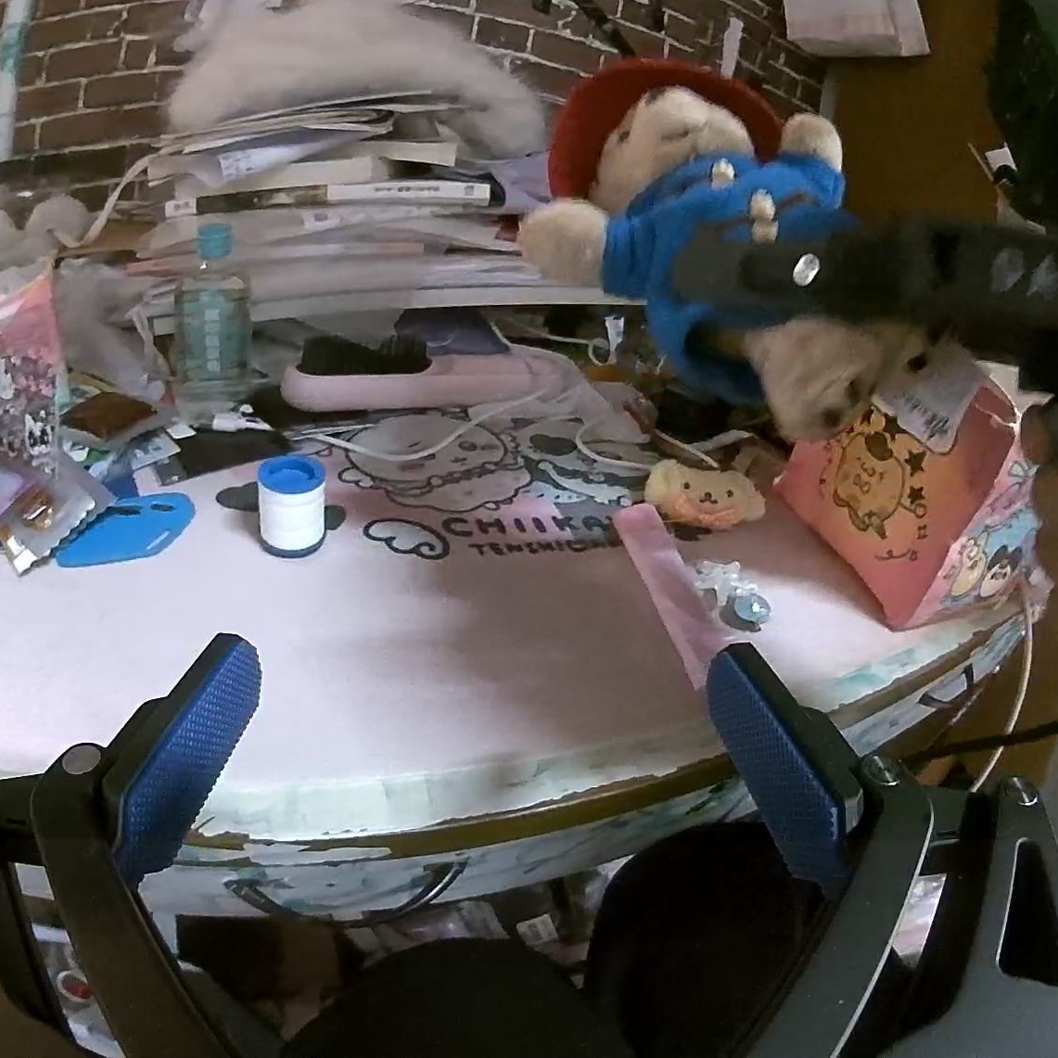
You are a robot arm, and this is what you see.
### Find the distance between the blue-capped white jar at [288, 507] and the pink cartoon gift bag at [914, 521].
about 31 centimetres

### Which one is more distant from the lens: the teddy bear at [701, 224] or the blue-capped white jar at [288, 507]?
the blue-capped white jar

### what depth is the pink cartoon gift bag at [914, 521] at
about 24 centimetres

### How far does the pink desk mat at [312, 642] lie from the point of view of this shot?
about 20 centimetres

